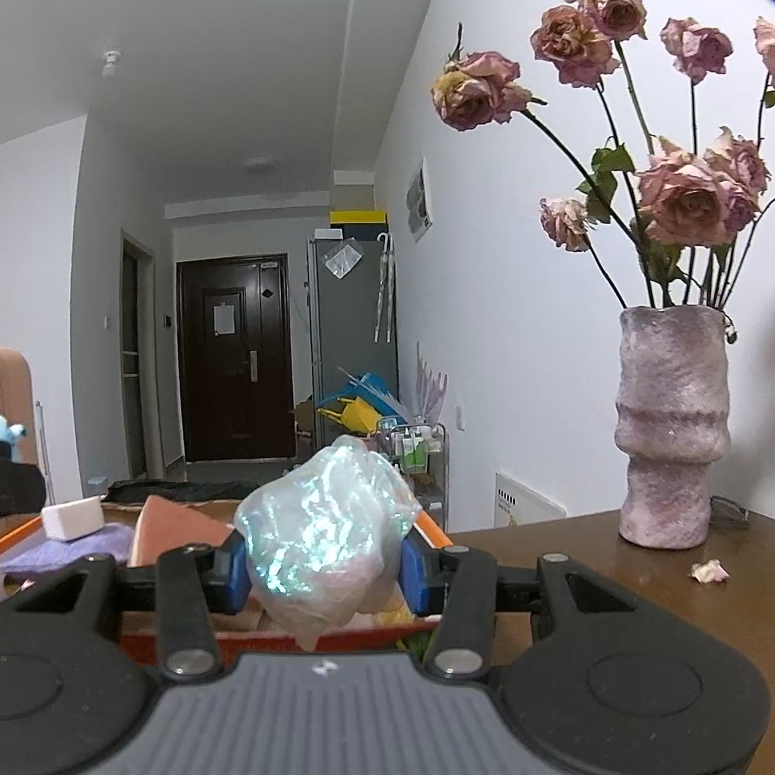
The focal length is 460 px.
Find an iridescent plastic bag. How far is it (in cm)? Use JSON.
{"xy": [324, 533], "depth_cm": 11.9}
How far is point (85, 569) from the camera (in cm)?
8.0
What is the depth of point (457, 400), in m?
1.81
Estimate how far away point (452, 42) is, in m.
1.25
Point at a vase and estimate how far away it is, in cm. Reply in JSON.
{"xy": [674, 400], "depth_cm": 33.5}
